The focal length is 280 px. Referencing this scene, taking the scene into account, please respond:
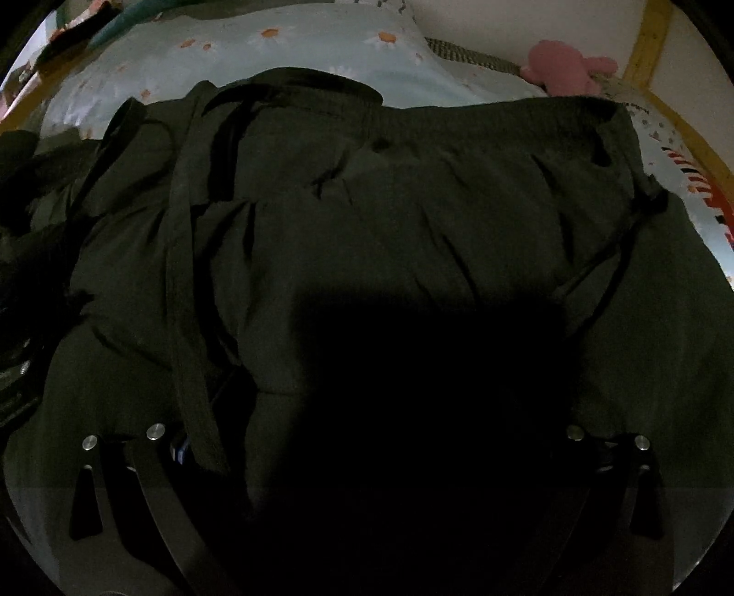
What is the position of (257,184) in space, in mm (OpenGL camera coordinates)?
(-65, 68, -151)

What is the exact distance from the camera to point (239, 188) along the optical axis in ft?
0.50

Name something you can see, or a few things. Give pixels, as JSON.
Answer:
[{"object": "pink plush toy", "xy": [564, 68]}, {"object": "dark drawstring", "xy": [183, 256]}]

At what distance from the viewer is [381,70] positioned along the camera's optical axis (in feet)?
1.00

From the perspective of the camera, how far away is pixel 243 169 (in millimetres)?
153

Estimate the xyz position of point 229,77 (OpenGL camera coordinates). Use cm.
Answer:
(-18.9, 30.4, -26.5)

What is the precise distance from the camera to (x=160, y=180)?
15.8 cm

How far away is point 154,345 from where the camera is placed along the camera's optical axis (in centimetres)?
11.6

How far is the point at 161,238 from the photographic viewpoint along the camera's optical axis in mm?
131

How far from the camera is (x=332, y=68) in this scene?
28.7 centimetres

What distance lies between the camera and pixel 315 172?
0.510 feet
